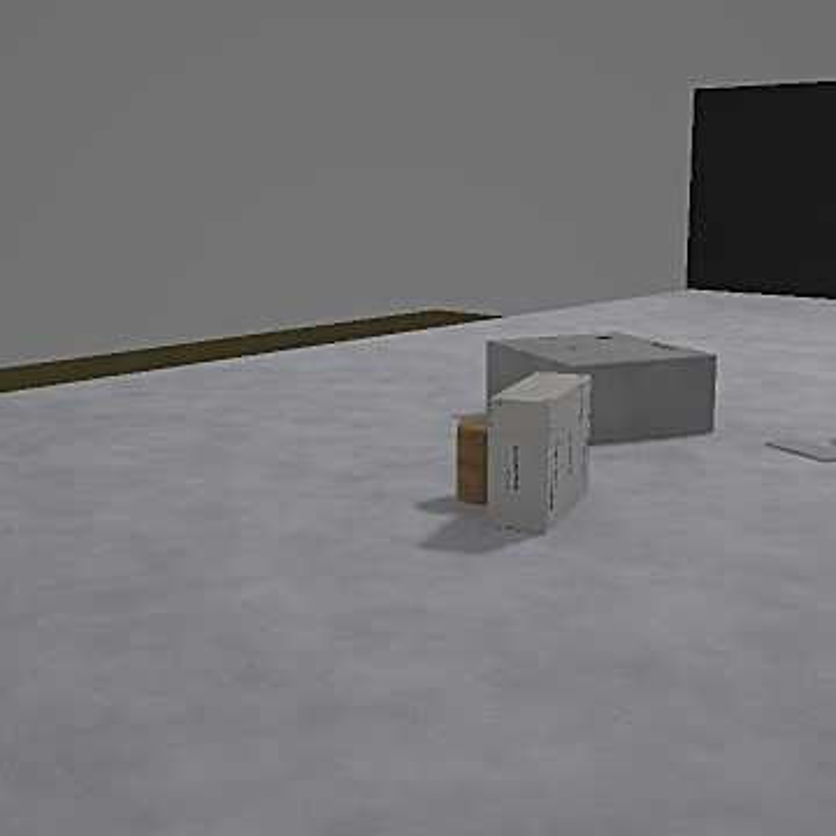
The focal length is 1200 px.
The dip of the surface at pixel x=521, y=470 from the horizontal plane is 90 deg.
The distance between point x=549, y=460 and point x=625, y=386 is 29.2 centimeters.
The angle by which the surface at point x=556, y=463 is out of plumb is 0 deg.
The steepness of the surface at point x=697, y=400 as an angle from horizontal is 90 deg.
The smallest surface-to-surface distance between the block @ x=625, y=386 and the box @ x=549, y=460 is 14.0 centimeters.
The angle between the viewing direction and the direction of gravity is 78 deg.
